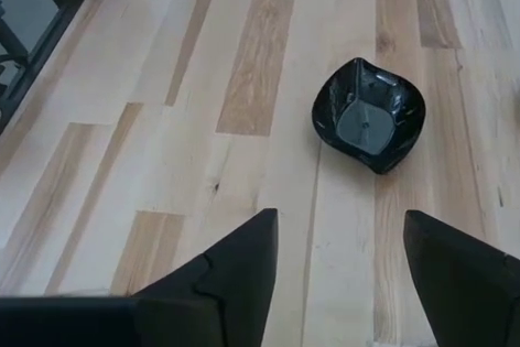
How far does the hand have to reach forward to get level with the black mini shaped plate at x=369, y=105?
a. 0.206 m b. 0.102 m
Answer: a.
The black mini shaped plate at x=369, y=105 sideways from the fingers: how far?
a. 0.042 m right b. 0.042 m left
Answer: a.
